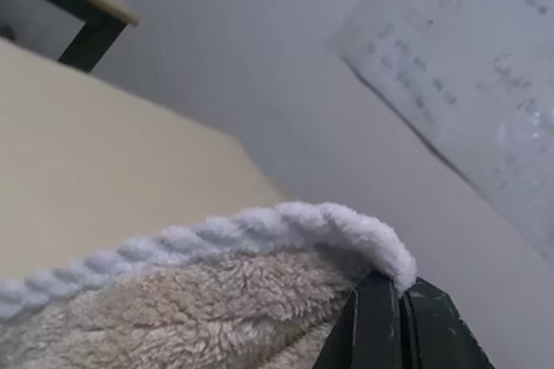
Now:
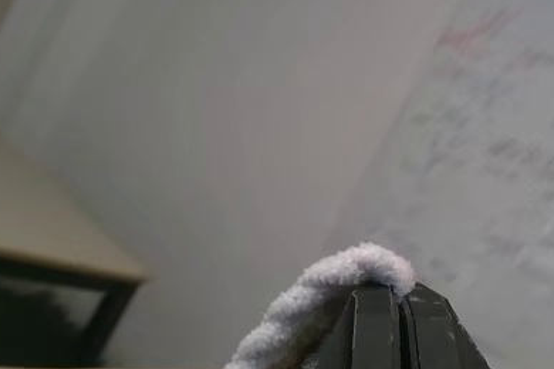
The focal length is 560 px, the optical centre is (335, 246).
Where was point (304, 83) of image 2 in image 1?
out of view
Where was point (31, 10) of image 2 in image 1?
out of view
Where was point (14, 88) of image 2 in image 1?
out of view
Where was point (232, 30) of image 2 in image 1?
out of view
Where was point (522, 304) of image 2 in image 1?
[513, 143]
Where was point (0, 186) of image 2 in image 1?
out of view
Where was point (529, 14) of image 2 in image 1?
out of view
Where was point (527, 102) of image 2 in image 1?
out of view
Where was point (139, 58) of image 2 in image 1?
out of view
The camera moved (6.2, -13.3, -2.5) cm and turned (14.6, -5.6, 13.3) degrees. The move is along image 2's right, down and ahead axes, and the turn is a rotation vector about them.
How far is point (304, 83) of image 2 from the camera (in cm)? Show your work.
In image 1: out of view, so can't triangulate
Depth ≈ 148.1 cm
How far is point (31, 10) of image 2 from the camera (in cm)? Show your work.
In image 1: out of view, so can't triangulate
Depth ≈ 192.8 cm
